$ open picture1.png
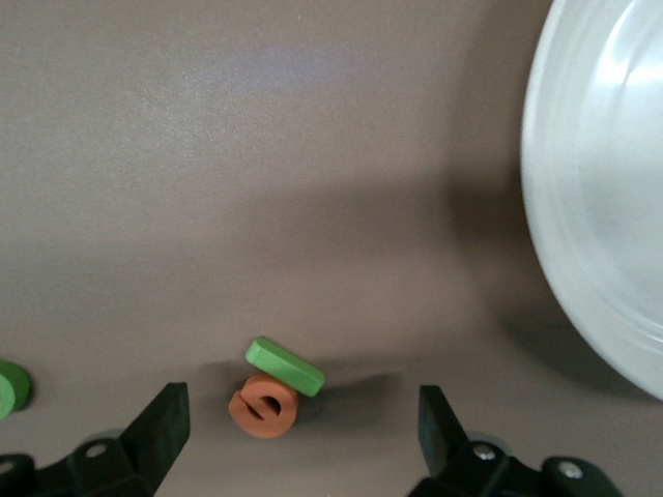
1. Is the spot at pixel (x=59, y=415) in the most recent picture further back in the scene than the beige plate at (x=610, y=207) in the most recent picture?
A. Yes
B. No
A
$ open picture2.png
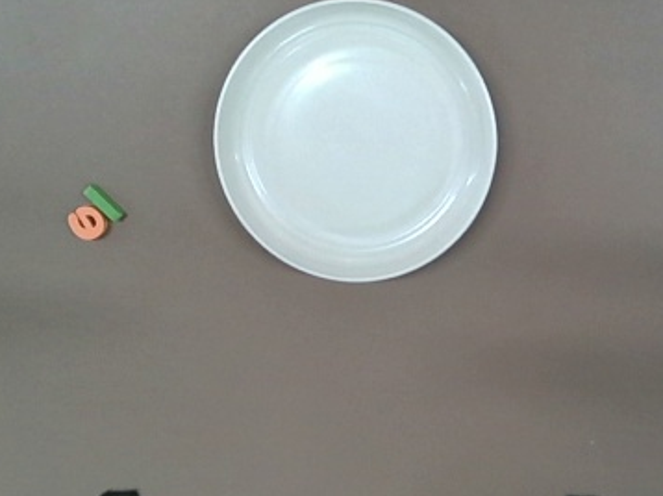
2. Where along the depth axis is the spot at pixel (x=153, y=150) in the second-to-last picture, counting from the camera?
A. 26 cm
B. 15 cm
B
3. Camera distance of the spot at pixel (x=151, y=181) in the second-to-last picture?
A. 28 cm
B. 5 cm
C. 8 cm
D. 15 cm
D
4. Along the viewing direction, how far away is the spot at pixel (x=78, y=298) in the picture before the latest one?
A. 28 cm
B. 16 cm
B
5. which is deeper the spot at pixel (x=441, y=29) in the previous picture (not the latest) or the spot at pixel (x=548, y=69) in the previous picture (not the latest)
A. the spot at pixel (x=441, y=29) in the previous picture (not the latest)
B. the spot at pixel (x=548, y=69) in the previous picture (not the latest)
A
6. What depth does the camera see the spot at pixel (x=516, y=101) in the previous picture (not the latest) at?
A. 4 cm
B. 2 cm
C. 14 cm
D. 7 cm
C
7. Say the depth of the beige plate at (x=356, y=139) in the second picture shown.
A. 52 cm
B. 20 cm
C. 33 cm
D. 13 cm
A
